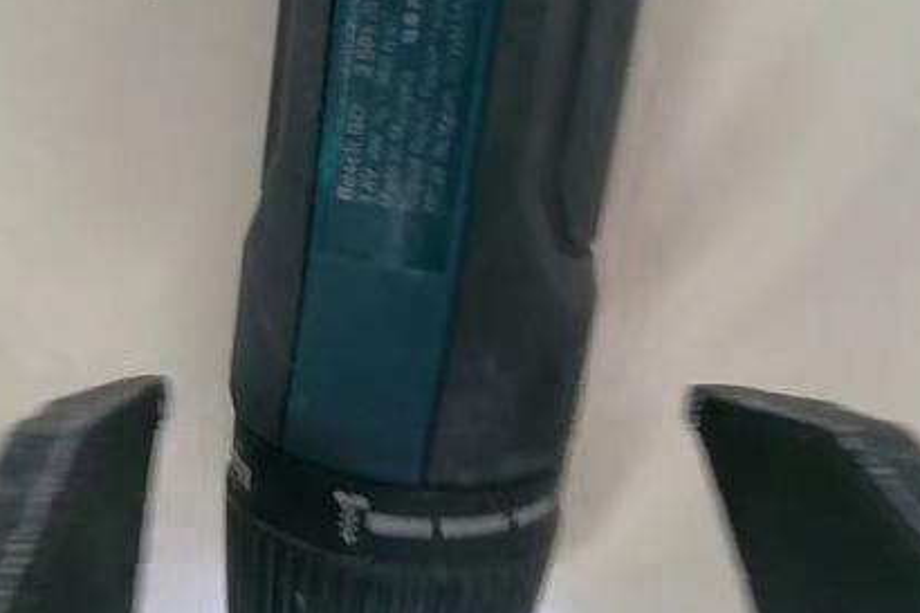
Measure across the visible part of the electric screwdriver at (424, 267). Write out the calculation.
True size ≈ 3.5 cm
Edge pixels: (245, 245), (593, 288)
Size in the image = √((593 − 245)² + (288 − 245)²) = 351 px
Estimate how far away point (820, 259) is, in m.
0.105
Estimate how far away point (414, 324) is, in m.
0.082
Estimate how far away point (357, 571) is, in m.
0.090
